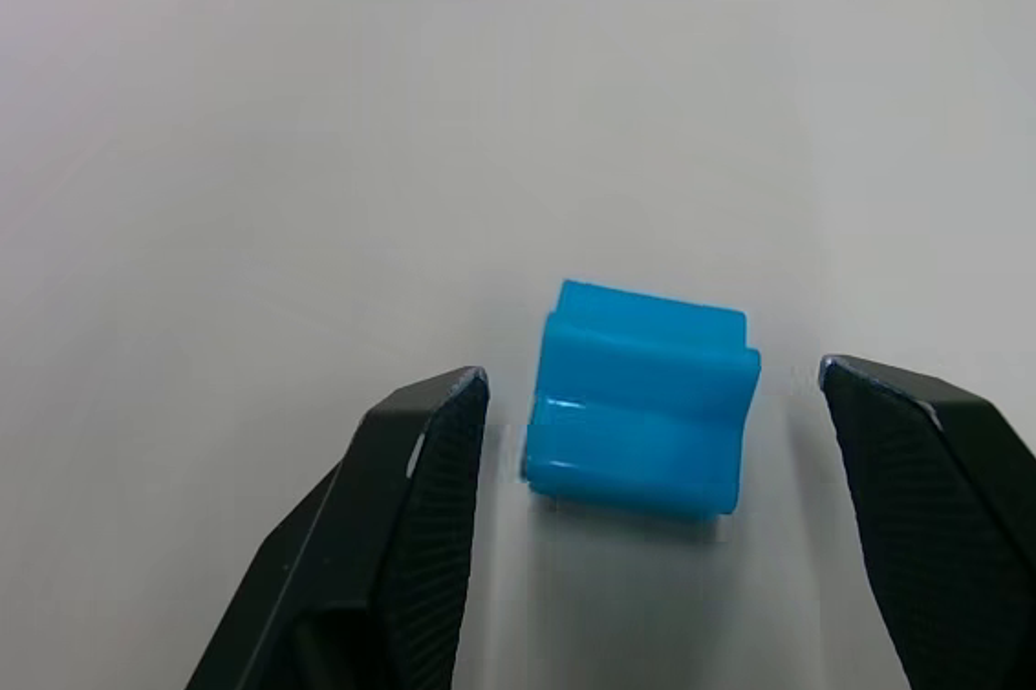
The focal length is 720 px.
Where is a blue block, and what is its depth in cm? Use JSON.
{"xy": [645, 377], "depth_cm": 9.3}
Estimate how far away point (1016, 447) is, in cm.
6.8
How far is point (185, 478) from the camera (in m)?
0.100
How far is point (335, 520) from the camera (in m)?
0.063
